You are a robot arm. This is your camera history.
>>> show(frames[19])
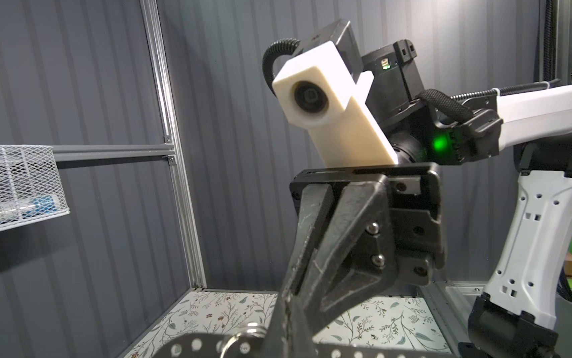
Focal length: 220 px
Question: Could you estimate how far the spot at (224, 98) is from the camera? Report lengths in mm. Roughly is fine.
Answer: 707 mm

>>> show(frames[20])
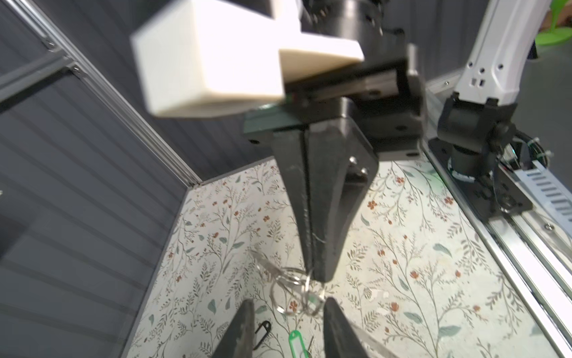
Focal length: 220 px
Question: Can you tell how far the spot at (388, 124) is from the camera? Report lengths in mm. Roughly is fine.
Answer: 124 mm

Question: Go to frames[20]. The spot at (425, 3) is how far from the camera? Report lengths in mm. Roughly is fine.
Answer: 512 mm

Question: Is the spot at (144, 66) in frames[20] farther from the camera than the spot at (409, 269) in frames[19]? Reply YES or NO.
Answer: NO

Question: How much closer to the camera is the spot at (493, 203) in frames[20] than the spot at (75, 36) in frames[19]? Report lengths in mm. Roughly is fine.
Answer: 161 mm

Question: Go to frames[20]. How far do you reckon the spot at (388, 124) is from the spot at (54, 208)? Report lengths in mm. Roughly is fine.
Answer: 646 mm

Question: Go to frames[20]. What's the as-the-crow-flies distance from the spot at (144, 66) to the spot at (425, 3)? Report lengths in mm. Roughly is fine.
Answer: 668 mm

